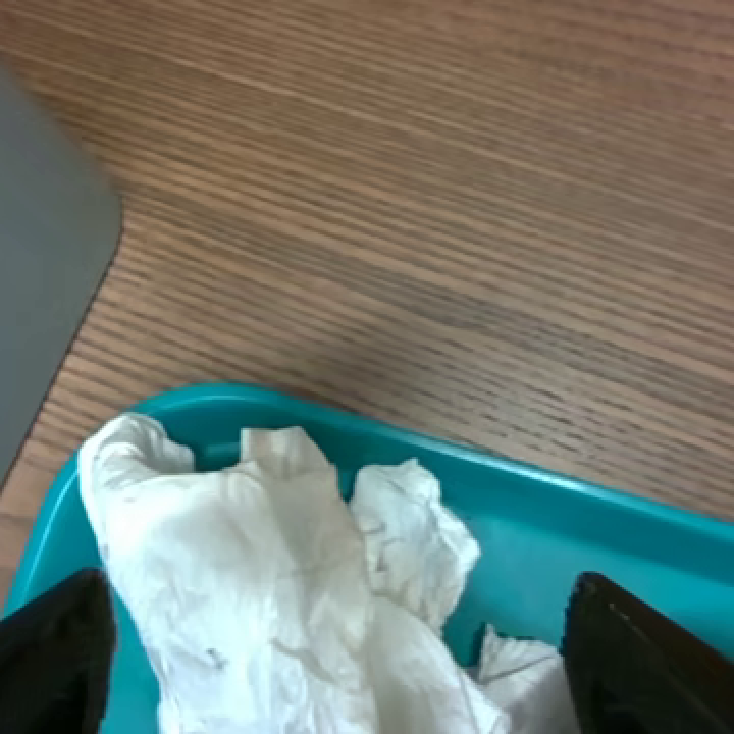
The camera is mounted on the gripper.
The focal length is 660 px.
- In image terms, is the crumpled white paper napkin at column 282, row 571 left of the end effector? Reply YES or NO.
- YES.
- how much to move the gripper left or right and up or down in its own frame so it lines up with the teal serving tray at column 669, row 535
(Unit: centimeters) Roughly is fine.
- You'd move 8 centimeters right and 4 centimeters down.
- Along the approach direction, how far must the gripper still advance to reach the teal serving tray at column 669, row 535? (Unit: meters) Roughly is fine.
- About 0.06 meters.
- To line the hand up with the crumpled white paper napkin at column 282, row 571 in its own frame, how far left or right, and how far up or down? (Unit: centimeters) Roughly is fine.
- 1 centimeter left, 2 centimeters down.
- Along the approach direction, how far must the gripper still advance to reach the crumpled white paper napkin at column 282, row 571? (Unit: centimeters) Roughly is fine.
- About 3 centimeters.
